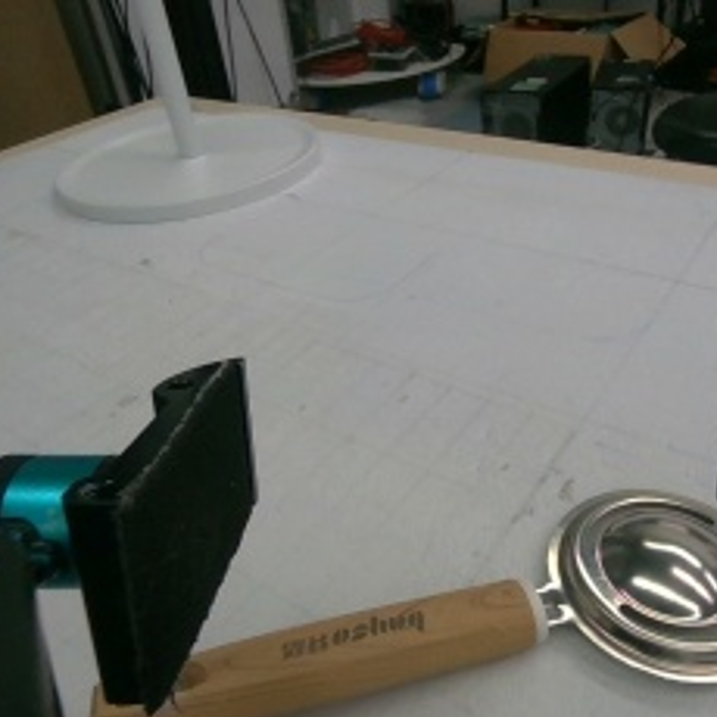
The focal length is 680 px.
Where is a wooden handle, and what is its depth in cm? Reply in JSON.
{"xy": [319, 662], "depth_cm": 18.2}
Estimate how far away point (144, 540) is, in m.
0.068
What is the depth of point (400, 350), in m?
0.326
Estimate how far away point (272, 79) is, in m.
2.682
